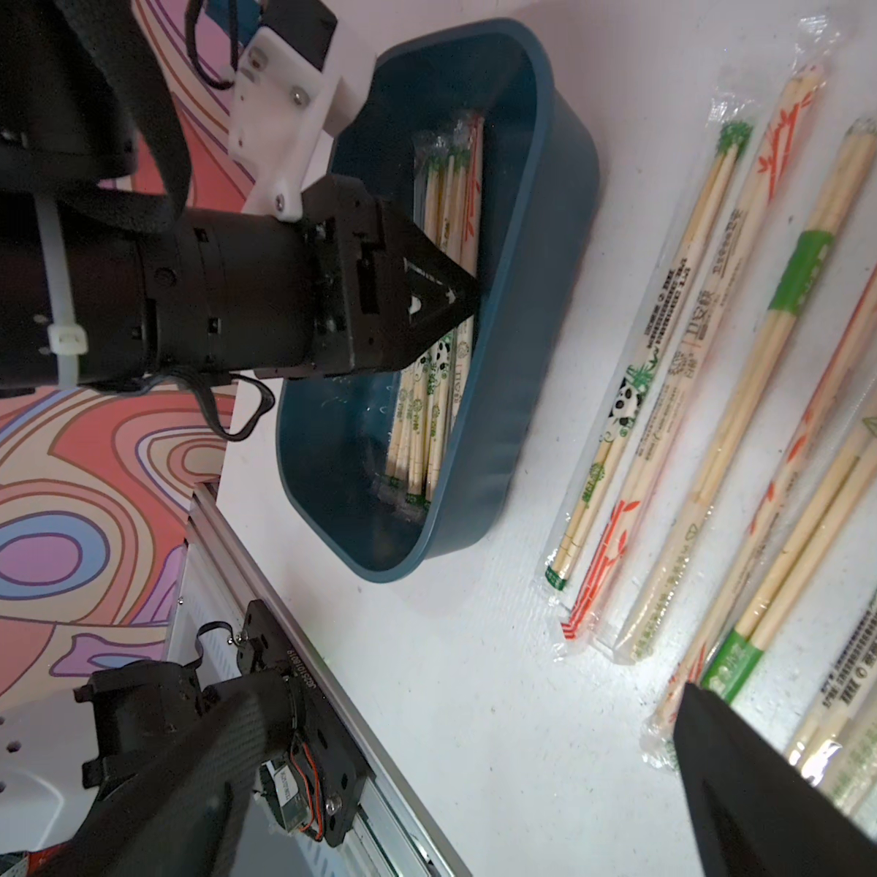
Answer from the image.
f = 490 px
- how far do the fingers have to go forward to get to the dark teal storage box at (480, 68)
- 21.9 centimeters
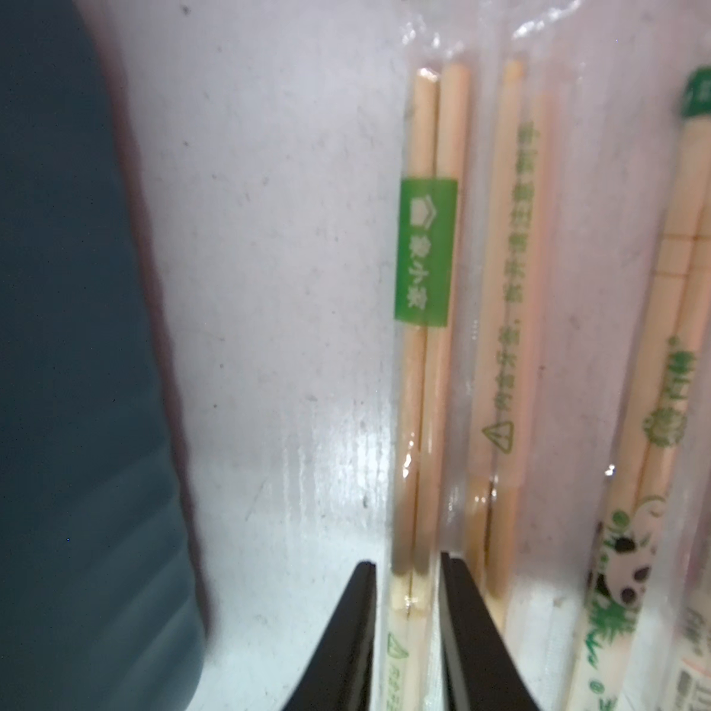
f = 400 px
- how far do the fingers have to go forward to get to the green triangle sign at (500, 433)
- 0.9 centimeters
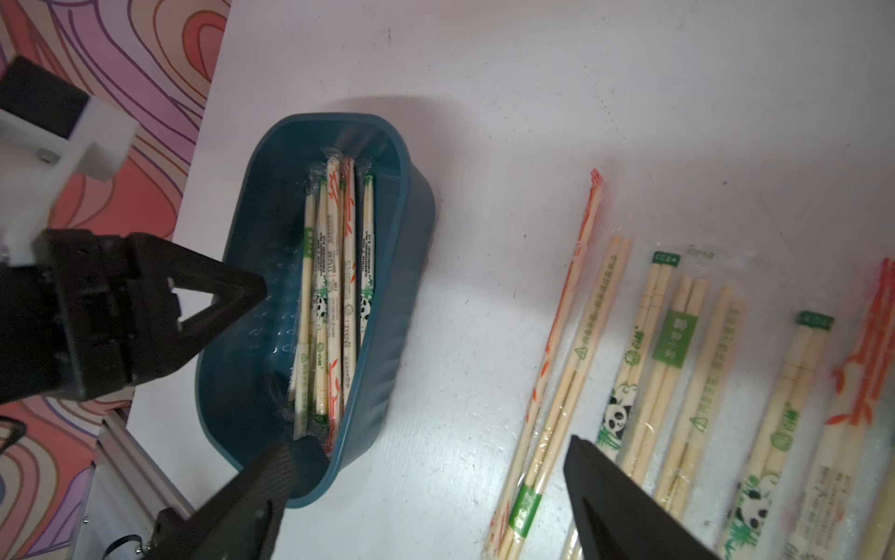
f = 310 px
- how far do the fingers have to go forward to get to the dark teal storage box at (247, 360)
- 17.3 centimeters
